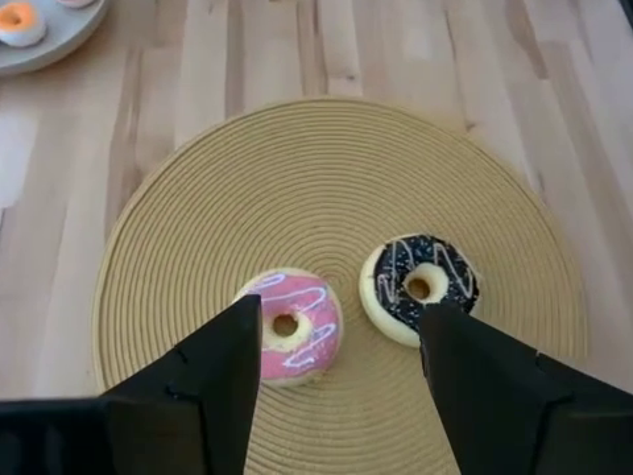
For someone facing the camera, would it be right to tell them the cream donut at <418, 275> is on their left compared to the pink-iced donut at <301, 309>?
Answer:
yes
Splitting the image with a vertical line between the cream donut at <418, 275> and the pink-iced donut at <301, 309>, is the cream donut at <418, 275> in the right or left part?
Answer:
right
